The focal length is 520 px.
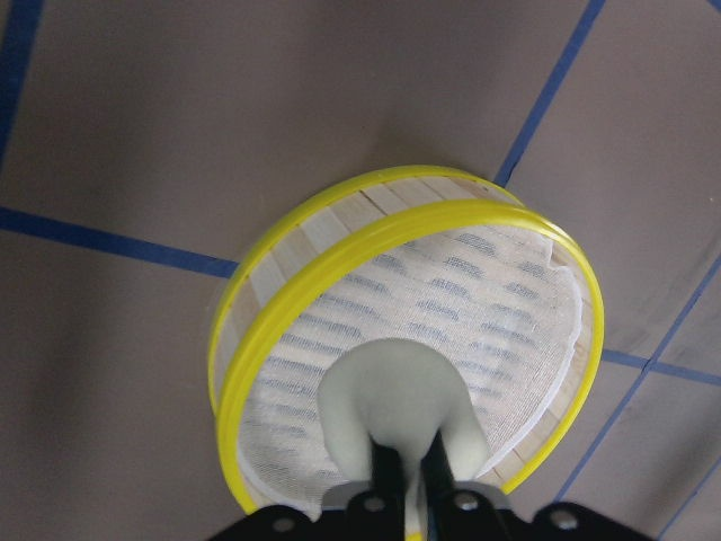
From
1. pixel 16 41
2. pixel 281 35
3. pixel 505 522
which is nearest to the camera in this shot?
pixel 505 522

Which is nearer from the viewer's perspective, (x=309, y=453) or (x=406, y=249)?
(x=406, y=249)

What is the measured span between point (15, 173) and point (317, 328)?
15.0cm

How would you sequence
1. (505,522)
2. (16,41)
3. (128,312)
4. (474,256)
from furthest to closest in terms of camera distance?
(474,256)
(128,312)
(16,41)
(505,522)

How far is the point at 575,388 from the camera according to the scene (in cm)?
31.8

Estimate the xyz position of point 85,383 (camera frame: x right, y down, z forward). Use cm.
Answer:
(-14.4, 5.8, 27.0)

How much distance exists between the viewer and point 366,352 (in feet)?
0.561

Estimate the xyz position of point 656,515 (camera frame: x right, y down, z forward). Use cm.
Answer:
(33.9, 28.1, 60.2)

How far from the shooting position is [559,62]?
288 millimetres

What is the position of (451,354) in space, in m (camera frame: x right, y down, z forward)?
(0.052, 0.049, 0.311)

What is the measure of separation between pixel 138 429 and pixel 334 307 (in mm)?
135

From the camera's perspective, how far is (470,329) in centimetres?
30.9

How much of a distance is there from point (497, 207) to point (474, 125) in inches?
2.84

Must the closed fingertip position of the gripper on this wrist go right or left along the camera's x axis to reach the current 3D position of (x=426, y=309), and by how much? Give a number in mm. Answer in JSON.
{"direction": "right", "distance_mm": 23}

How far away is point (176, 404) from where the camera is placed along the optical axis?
29.6 centimetres

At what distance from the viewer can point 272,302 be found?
0.214 metres

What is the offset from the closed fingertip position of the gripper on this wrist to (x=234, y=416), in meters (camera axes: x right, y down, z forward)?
(-0.067, 0.004, 0.061)

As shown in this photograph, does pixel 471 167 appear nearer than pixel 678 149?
Yes

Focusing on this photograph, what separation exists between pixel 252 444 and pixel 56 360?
0.351ft

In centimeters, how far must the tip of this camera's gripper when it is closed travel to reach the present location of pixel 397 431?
1.7

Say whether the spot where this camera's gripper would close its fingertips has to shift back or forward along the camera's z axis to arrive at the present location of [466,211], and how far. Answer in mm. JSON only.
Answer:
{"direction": "forward", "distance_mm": 69}

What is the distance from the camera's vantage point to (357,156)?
269 mm

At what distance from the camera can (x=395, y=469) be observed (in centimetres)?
13.0

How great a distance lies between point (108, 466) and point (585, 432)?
38.2cm

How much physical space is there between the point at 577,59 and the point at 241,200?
200 mm

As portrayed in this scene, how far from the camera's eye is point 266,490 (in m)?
0.281

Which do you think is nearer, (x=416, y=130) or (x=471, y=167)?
(x=416, y=130)
